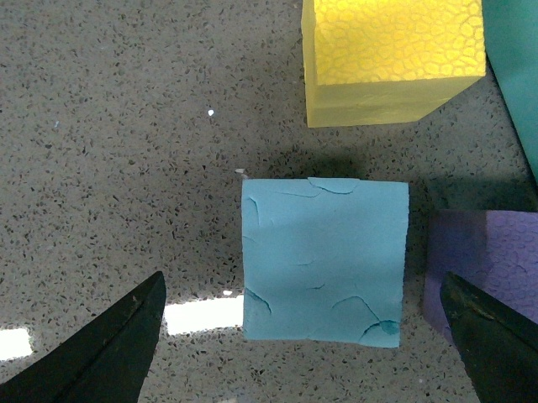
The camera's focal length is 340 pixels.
Operator: If you stood opposite the camera facing the lens, which side is the yellow cube @ column 387, row 60 on, left or right?
Robot: Left.
Operator: If the purple cube @ column 488, row 247 is tapped gently on its left side as the camera sees it, so it shifts a bit, are the yellow cube @ column 387, row 60 and the purple cube @ column 488, row 247 closer together or further apart afterwards?
Robot: Further apart.
Operator: Want the purple cube @ column 488, row 247 closer to the image centre? Push it from which side, right or left?
Robot: Right.
Operator: Plotting raw top-origin pixel (x, y) centers on a standard y-up chart, which point sits nearer the chart's bottom, the yellow cube @ column 387, row 60 or the purple cube @ column 488, row 247?
Robot: The yellow cube.
